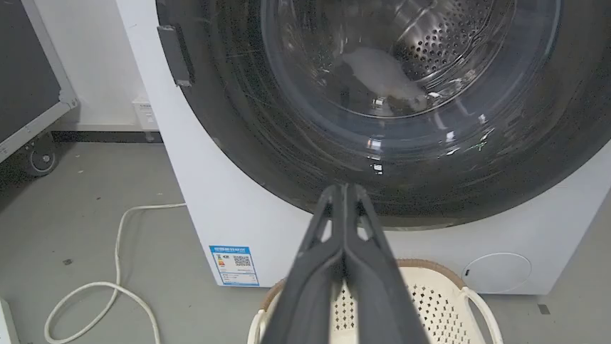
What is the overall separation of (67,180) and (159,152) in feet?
0.86

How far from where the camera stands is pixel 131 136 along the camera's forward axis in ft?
3.95

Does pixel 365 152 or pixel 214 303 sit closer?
pixel 365 152

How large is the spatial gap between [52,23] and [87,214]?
1.774ft

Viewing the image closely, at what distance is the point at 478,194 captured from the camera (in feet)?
1.35

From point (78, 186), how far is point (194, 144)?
76.1cm

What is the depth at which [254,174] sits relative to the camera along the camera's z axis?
0.45 meters

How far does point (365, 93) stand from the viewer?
0.45 m

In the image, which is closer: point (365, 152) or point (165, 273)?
point (365, 152)

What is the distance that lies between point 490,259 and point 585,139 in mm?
265

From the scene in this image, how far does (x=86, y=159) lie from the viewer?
1.17m

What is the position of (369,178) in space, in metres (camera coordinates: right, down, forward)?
(0.082, 0.009, 0.437)

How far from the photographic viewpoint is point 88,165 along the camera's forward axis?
1140 mm

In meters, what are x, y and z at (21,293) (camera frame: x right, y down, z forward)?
(-0.583, 0.250, 0.755)

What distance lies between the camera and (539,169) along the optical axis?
0.38 metres

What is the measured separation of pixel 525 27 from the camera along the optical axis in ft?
1.16

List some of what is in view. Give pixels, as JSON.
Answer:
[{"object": "perforated steel drum", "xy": [447, 33]}]
